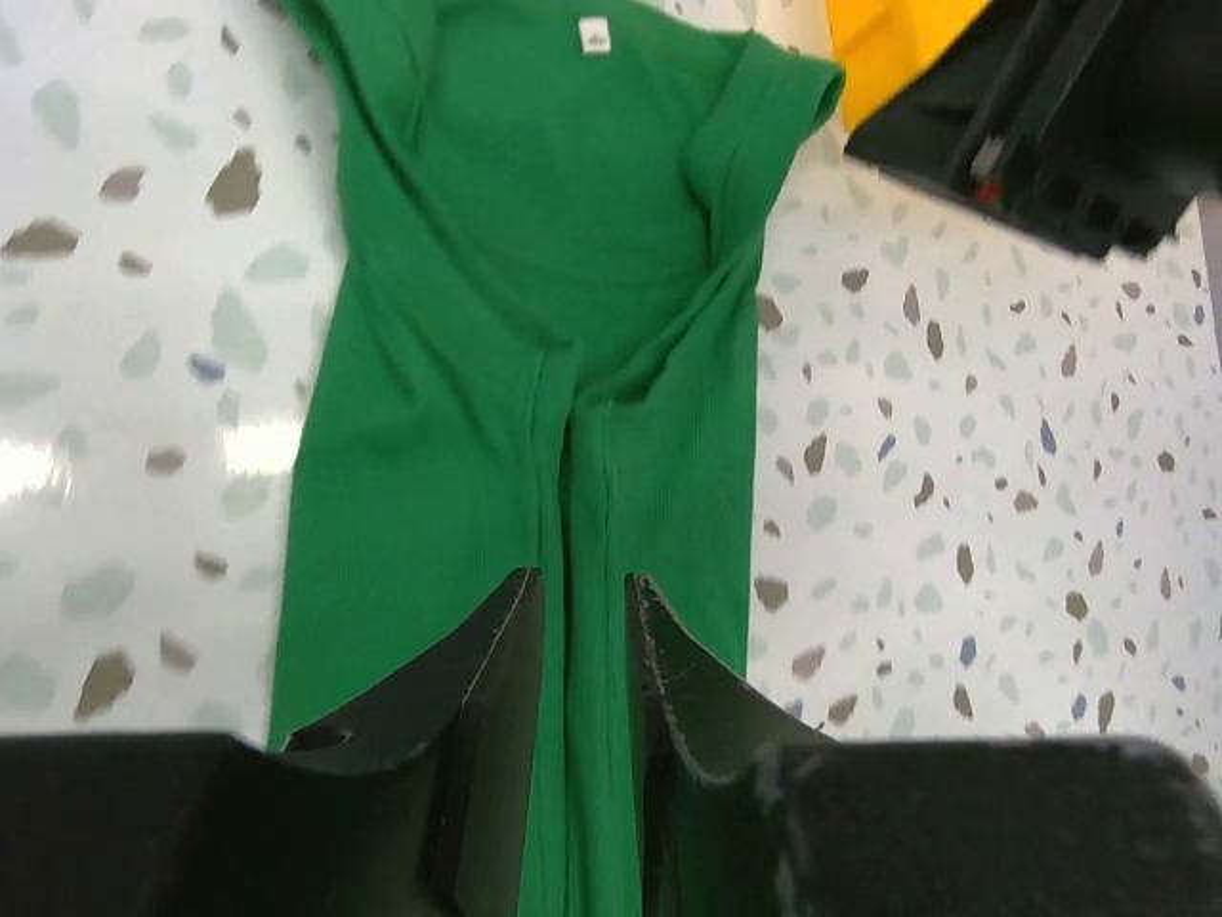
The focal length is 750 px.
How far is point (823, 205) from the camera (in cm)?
36.5
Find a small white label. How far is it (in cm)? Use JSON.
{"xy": [596, 33], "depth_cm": 30.2}
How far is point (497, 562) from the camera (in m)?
0.27
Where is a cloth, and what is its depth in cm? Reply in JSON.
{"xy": [541, 339], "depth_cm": 28.1}
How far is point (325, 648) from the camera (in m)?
0.24
